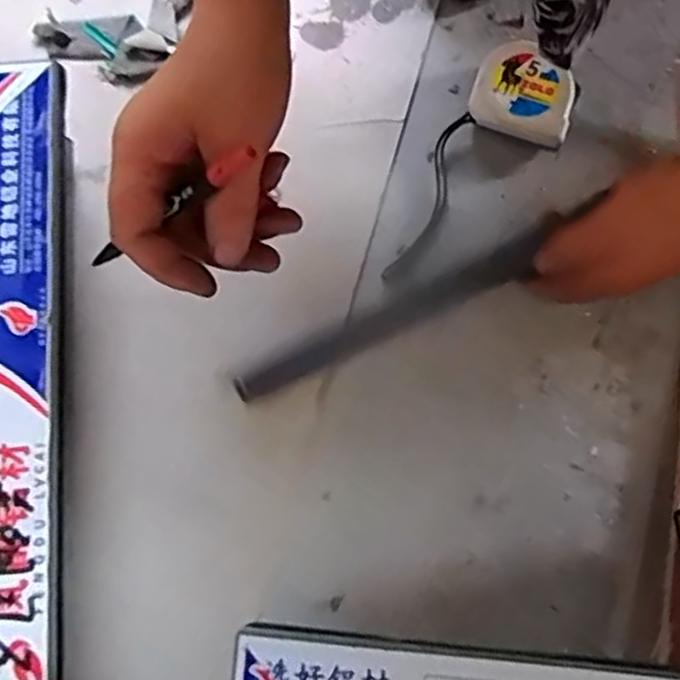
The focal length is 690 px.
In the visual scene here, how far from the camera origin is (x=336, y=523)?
46.5cm

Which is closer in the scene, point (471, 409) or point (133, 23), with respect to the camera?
point (471, 409)

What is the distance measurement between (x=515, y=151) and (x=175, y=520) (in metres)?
0.330

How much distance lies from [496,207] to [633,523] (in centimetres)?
22.6

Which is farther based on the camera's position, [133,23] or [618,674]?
[133,23]

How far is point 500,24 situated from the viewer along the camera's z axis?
0.474 m

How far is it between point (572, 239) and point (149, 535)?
0.316m

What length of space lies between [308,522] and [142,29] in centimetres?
35.7

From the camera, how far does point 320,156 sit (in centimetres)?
47.1

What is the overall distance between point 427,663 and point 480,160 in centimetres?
31.6

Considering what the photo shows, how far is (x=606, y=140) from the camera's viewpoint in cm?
45.1

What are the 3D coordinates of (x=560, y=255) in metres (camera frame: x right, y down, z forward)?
(0.120, -0.046, 0.356)

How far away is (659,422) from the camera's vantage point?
437mm

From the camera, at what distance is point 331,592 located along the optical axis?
1.507ft

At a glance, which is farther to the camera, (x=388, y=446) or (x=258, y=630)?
(x=388, y=446)

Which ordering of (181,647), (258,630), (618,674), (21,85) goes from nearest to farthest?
(618,674) < (258,630) < (21,85) < (181,647)

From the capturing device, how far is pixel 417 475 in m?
0.455

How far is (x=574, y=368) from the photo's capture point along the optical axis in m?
0.446

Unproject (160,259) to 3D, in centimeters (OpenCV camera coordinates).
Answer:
(-7.7, -3.8, 33.0)

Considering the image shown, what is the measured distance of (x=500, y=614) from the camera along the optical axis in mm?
440

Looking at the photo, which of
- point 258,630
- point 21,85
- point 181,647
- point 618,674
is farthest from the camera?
point 181,647

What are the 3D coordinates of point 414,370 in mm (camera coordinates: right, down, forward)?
(52, 18, 459)
